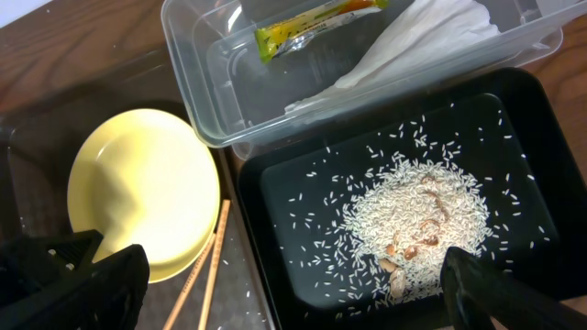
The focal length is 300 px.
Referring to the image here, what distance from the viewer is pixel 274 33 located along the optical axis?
292mm

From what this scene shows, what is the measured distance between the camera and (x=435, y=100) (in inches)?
11.22

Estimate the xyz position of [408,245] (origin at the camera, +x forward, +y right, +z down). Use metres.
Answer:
(0.283, 0.112, 0.078)

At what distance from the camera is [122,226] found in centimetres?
34.0

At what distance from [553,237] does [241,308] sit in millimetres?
303

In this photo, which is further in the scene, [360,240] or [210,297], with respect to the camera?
[210,297]

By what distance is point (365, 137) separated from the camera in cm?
29.8

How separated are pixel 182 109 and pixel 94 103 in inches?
4.66

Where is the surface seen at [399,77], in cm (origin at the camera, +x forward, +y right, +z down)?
(25.2, 9.2, -7.3)

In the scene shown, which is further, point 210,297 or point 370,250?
point 210,297

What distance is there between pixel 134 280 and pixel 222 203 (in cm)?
23.3

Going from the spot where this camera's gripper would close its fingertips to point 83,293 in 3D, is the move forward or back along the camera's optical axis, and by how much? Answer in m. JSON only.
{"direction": "back", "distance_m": 0.025}

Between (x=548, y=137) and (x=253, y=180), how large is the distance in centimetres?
26.5

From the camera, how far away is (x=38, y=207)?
0.36 m

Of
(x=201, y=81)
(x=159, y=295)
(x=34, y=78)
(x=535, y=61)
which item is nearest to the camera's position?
(x=201, y=81)

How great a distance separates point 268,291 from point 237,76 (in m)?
0.23

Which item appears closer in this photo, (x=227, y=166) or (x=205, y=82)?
(x=205, y=82)

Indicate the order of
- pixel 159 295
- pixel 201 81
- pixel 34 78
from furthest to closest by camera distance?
pixel 34 78
pixel 159 295
pixel 201 81

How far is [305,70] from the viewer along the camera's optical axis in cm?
31.2

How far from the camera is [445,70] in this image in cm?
25.6

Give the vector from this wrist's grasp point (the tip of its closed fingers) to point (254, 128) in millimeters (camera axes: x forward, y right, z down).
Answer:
(132, -27, -61)

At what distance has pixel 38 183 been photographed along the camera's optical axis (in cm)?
36.6

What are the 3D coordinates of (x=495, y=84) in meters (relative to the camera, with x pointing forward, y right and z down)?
(0.267, 0.186, -0.072)

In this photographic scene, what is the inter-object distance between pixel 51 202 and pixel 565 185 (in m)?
0.54

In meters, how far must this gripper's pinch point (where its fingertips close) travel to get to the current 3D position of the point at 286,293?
0.23

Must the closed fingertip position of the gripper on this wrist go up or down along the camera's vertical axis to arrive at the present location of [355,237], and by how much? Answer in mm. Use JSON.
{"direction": "down", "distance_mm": 38}

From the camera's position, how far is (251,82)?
0.32m
